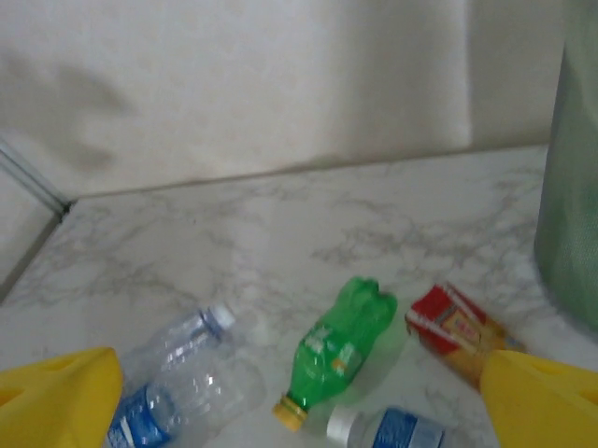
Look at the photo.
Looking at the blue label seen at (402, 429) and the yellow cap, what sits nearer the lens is the blue label.
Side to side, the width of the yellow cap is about 2.8 cm.
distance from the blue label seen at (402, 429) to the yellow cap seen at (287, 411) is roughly 10.6 cm
